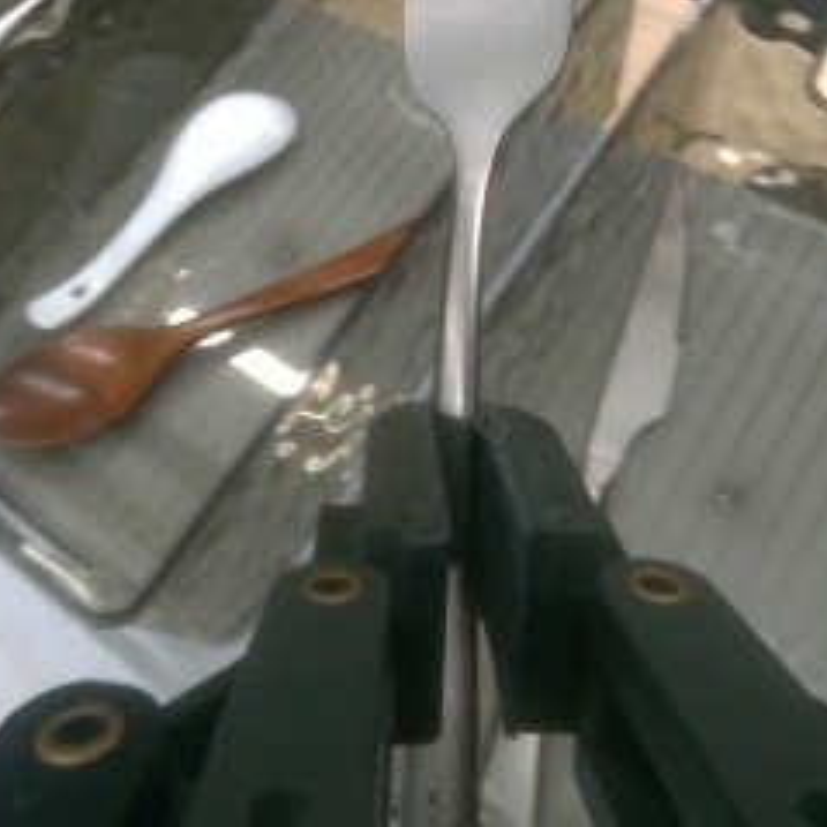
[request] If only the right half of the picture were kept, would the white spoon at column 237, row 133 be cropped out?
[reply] yes
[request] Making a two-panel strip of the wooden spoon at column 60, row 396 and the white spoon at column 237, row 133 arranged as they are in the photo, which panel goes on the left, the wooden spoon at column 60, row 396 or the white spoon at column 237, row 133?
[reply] the wooden spoon
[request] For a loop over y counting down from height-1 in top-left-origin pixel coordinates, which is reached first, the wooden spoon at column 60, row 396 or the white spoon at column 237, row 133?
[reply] the wooden spoon
